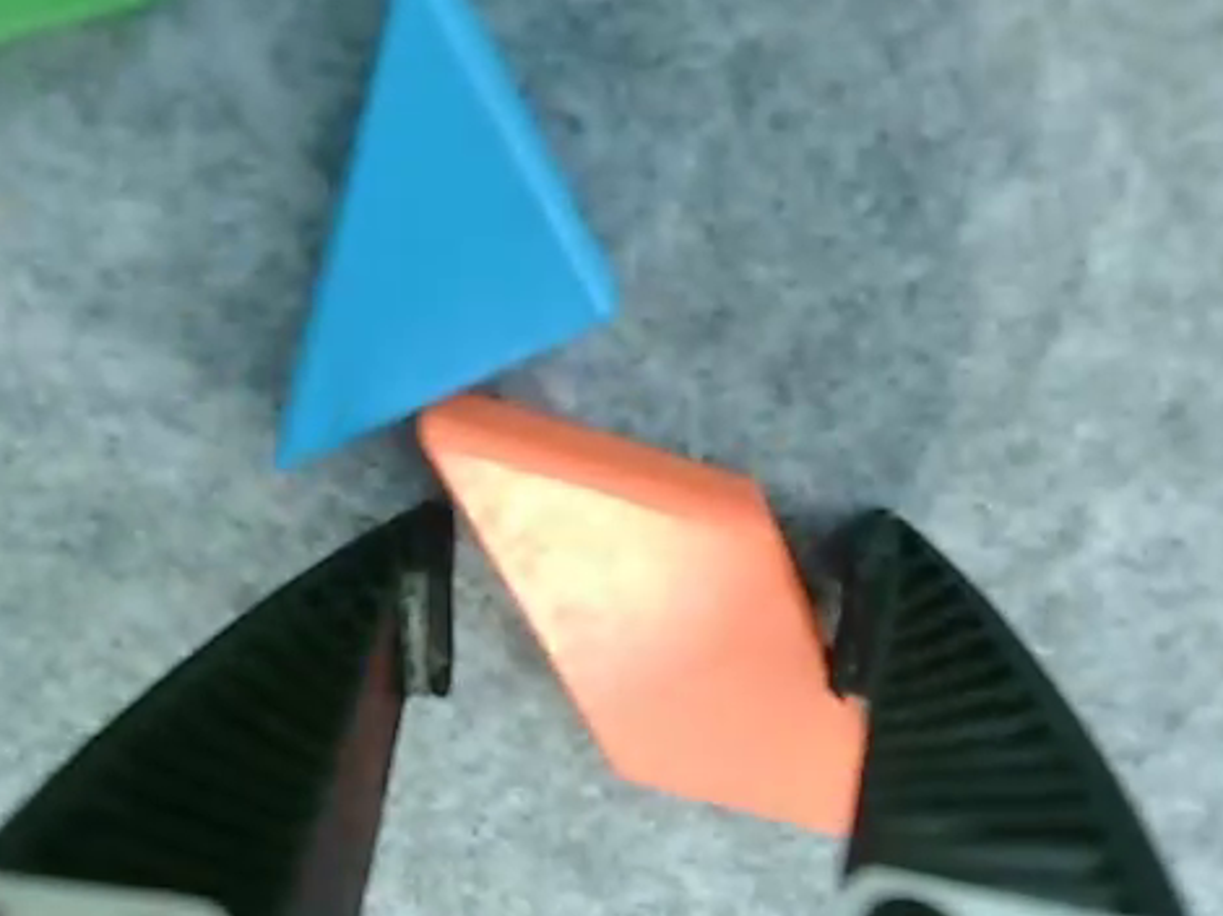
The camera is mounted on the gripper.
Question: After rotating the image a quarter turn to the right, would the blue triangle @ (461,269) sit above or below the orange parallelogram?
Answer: above

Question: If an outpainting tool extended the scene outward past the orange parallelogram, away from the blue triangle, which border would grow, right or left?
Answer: right

